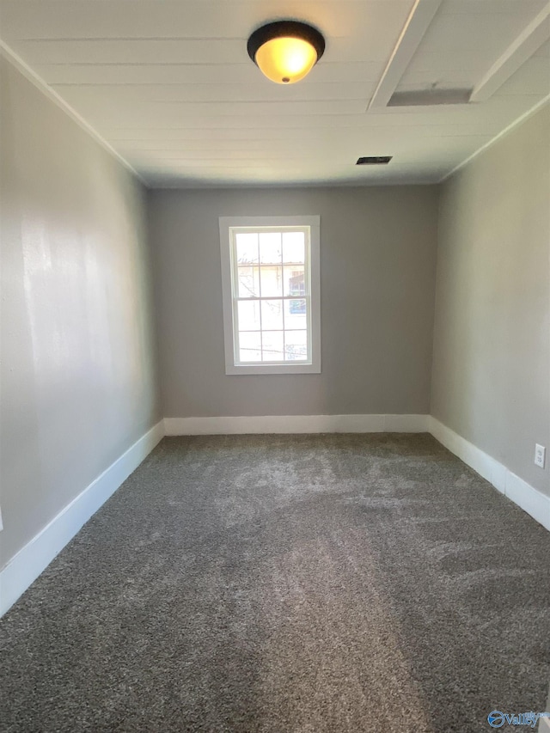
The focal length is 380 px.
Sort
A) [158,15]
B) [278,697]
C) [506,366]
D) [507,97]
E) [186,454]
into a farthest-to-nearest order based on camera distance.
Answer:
1. [186,454]
2. [506,366]
3. [507,97]
4. [158,15]
5. [278,697]

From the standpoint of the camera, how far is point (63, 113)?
207 cm

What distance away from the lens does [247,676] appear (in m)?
1.27

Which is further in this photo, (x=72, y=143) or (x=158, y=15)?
(x=72, y=143)

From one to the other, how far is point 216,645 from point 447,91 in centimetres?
281

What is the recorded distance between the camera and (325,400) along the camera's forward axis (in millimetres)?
3781

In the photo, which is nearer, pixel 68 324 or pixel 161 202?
pixel 68 324

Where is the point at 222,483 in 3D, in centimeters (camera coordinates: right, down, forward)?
(-38, 85, 276)

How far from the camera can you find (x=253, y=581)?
1732 millimetres

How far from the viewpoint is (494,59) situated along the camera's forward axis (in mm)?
1725

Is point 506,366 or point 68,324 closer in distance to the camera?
point 68,324

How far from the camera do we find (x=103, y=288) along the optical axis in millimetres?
2561

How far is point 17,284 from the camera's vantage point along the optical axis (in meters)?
1.69

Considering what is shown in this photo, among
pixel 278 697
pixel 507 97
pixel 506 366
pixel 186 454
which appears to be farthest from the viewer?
pixel 186 454

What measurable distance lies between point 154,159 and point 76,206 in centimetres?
90

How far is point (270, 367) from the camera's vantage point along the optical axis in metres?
3.74

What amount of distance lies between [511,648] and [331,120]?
8.79 feet

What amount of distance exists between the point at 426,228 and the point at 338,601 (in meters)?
3.22

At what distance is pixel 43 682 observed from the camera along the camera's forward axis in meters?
1.26

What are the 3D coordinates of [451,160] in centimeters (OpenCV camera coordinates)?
(137, -160, 294)

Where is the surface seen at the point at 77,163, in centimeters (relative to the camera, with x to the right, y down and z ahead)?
(-116, -120, 224)

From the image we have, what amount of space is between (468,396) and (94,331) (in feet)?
9.14

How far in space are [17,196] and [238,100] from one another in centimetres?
120
